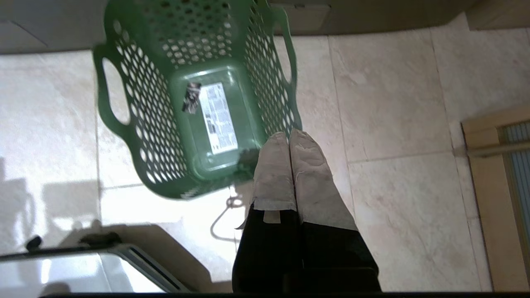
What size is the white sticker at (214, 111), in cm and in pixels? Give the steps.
Physical size ≈ 19.5 cm
Endpoints: (208, 84), (225, 151)
Size in pixels = sqrt((225 - 208)^2 + (151 - 84)^2) = 69 px
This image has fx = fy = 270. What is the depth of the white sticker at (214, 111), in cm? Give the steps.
Distance = focal length * physical size / size in pixels = 270 * 19.5 / 69 = 76.3 cm
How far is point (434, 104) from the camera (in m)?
0.807
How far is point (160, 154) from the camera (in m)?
0.525
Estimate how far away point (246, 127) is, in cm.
74.3
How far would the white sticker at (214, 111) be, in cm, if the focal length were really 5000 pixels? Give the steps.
Distance = focal length * physical size / size in pixels = 5000 * 19.5 / 69 = 1413.0 cm
